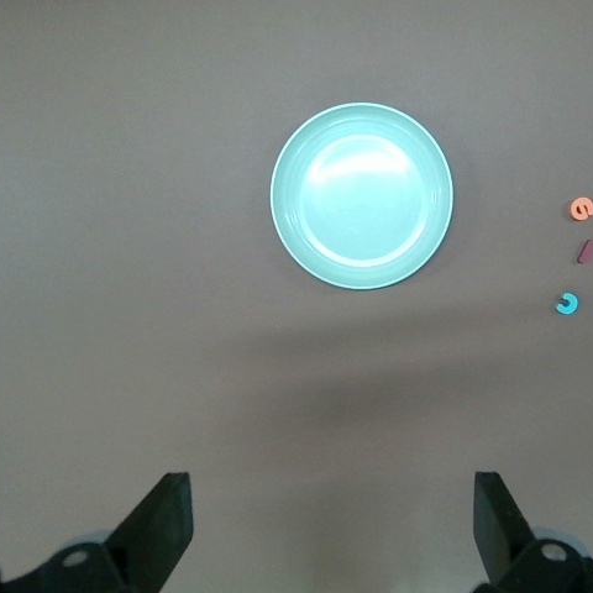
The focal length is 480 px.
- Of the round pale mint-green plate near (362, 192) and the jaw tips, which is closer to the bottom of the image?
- the jaw tips
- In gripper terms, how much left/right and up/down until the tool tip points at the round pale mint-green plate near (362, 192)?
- 0.7 centimeters right, 15.1 centimeters up
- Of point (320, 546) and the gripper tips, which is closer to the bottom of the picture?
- point (320, 546)
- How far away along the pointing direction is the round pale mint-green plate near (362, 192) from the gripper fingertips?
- 38.4 centimeters
